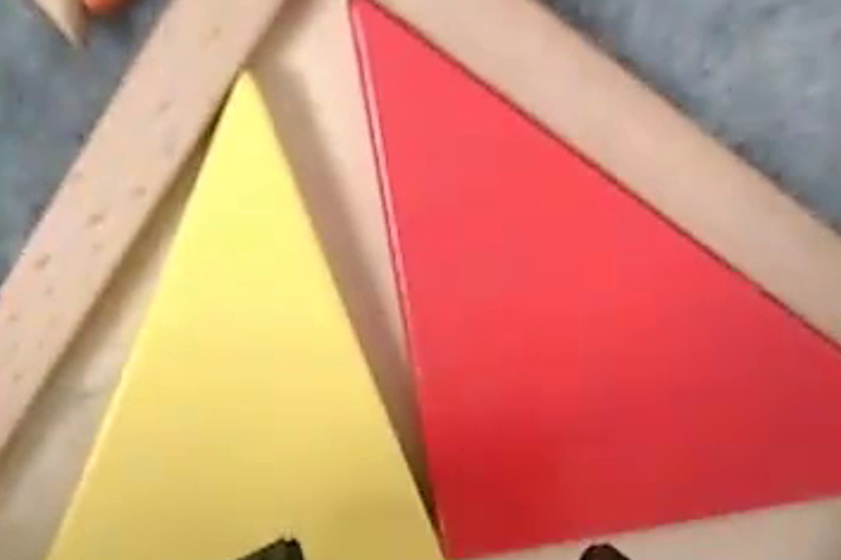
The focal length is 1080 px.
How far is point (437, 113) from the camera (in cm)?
13.3
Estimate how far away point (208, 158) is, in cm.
13.5
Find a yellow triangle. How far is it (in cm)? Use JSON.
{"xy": [246, 434], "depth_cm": 14.5}
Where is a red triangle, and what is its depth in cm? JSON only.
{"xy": [613, 382], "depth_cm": 14.2}
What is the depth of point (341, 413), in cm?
14.4
